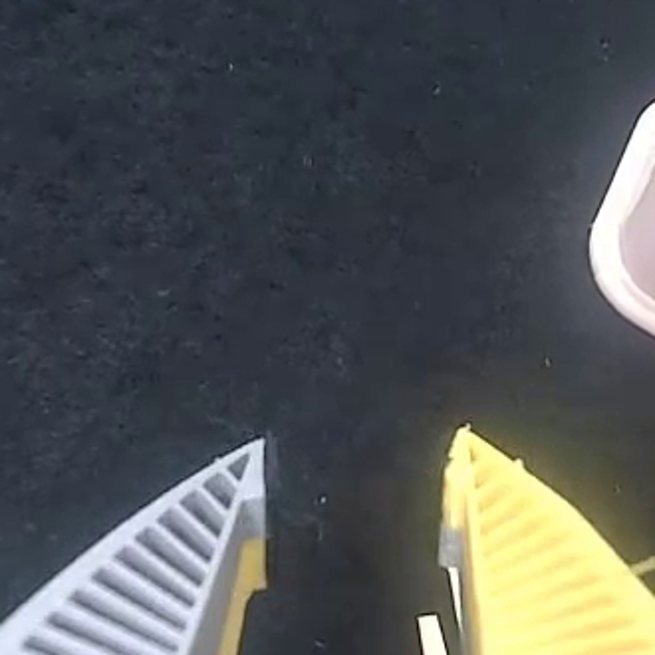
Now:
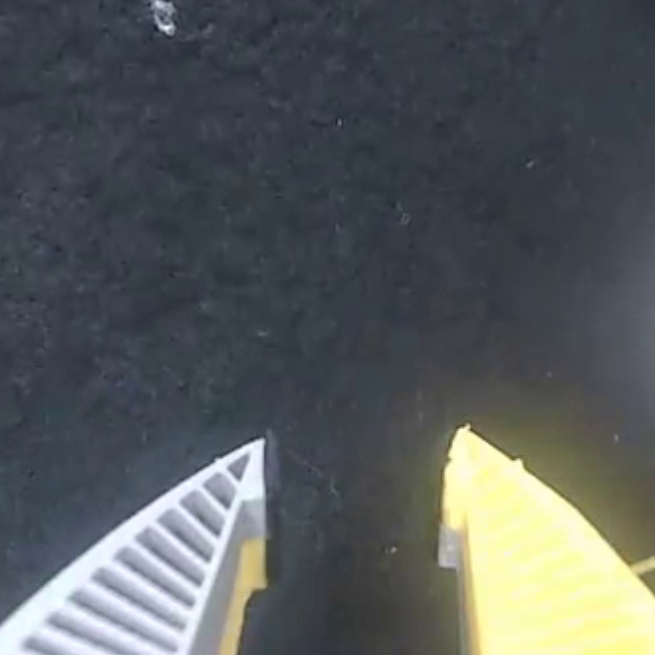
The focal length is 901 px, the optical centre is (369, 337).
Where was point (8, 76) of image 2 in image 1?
out of view
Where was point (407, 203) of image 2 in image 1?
[310, 143]
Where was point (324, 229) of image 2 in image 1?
[222, 178]
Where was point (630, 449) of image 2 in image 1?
[562, 372]
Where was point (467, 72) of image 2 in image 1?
[363, 1]
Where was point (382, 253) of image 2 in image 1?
[286, 197]
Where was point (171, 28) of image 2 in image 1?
out of view
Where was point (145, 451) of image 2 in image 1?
[48, 427]
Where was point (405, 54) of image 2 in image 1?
out of view
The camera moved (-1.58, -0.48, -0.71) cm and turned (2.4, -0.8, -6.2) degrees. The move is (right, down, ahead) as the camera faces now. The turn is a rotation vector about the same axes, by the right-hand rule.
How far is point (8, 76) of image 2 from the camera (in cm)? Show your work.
In image 1: out of view, so can't triangulate
Depth ≈ 19.7 cm
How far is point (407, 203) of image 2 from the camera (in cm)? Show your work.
In image 1: (310, 143)
Lens distortion: small
Corrected for the turn = (310, 143) rotated by (-2.4, 0.8, 6.2) degrees = (342, 178)
Disparity in x = 342 - 407 = -65 px
Pixels from centre = 342 - 369 = -27 px
Depth = (focal length × move right - pixels from centre × move ahead) / disparity = (901 × (-1.58) - (-27) × (-0.71)) / (-65) = (-1423.58 - 19.17) / (-65) = -1442.75 / (-65) = 22.2 cm
